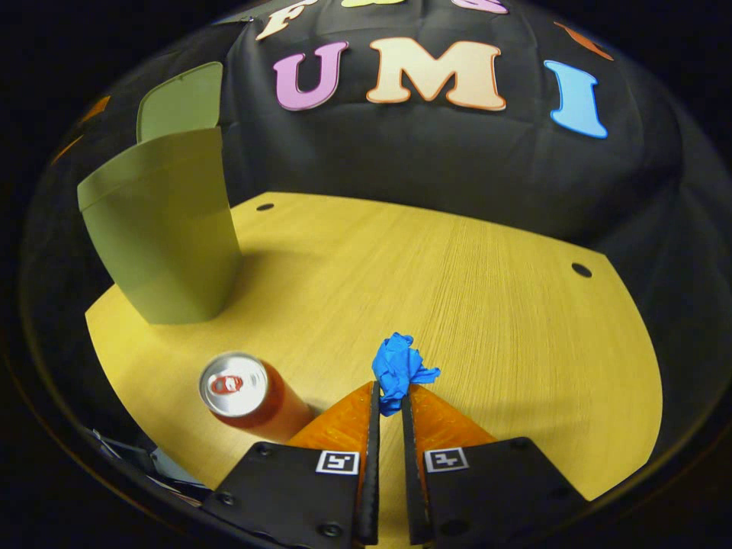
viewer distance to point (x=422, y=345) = 27.4 centimeters.
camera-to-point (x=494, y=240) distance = 49.4 centimeters.
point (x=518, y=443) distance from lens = 5.7 centimeters.
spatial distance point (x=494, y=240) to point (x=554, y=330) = 28.0 centimeters.
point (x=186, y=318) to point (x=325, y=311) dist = 21.9 centimeters.
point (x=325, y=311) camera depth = 32.6 centimeters.
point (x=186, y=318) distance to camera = 29.7 centimeters.
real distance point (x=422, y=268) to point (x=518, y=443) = 35.8 centimeters.
